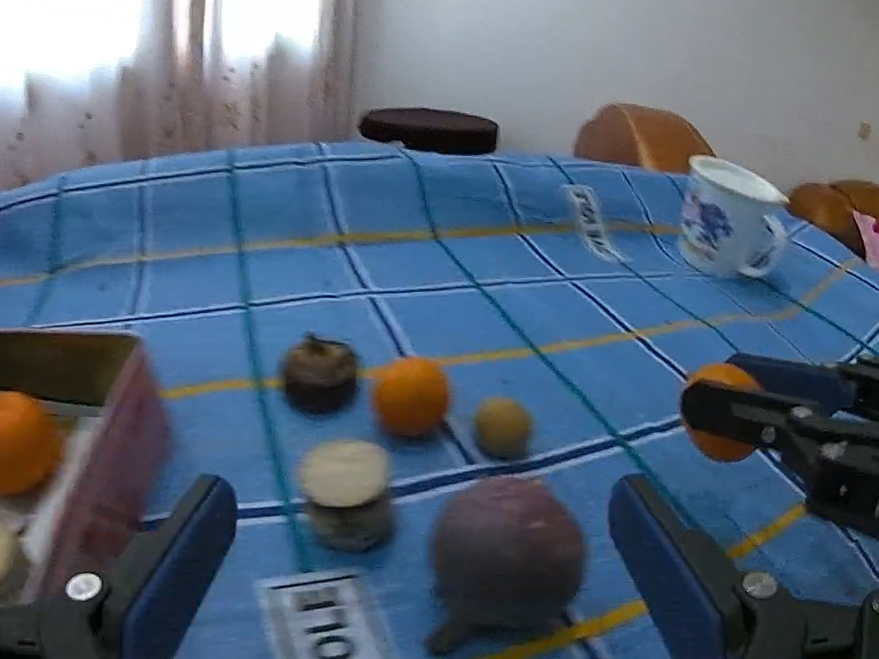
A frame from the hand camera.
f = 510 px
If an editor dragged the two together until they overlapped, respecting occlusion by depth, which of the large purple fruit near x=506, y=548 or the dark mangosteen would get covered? the dark mangosteen
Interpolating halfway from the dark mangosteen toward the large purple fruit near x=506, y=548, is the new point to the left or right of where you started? right
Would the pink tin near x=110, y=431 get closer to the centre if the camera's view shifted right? no
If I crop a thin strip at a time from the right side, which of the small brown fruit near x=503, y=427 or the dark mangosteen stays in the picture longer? the dark mangosteen
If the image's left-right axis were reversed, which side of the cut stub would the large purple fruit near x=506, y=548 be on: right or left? left
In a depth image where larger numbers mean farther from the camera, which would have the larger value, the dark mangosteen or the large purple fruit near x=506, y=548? the dark mangosteen
